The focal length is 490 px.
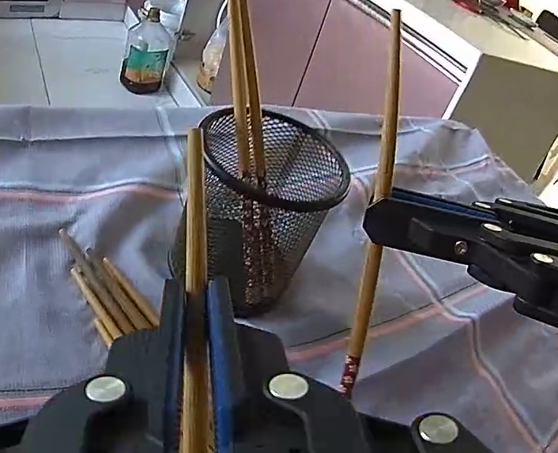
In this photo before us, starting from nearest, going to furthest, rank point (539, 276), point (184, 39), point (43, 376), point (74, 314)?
point (539, 276), point (43, 376), point (74, 314), point (184, 39)

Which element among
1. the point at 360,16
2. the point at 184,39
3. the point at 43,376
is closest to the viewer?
the point at 43,376

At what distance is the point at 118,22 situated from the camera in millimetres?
2265

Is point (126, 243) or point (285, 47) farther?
point (285, 47)

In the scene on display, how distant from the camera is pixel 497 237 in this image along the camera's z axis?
0.160 m

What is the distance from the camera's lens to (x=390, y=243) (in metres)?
0.183

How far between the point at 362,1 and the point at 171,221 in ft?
2.743

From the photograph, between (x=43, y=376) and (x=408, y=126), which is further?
(x=408, y=126)

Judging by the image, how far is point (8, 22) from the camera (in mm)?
1922

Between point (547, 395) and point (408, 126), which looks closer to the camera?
point (547, 395)

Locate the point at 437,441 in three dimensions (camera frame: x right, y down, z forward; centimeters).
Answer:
(2.8, 3.6, 7.4)

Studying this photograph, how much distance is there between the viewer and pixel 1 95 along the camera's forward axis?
1522 mm

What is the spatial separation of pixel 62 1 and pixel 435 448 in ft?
8.271

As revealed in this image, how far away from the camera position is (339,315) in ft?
1.068

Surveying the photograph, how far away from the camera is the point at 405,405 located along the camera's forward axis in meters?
0.286

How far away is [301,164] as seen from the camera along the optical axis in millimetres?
305

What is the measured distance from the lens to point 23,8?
1.959 m

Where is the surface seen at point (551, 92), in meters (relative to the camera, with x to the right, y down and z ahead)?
(0.669, -0.290, 1.008)

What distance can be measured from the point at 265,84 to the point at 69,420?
52.81 inches

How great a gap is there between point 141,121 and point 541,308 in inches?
13.81

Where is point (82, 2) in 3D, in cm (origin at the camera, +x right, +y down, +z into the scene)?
(-96.4, -112.1, 211.3)

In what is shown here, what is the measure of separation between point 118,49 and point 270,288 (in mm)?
2086

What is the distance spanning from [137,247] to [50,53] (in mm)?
1933
